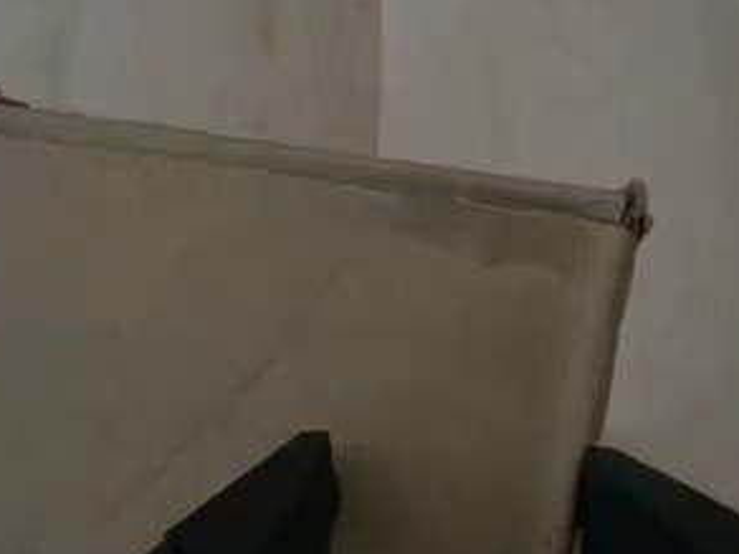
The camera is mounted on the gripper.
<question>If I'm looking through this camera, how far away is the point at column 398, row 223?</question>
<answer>About 121 millimeters.</answer>
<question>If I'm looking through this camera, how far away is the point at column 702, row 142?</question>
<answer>About 287 millimeters.</answer>
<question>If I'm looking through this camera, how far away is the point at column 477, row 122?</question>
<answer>About 303 millimeters.</answer>
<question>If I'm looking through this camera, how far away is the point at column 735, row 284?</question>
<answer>About 267 millimeters.</answer>
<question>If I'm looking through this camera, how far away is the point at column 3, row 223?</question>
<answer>About 132 millimeters.</answer>
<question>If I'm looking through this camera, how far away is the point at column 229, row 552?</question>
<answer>About 71 millimeters.</answer>
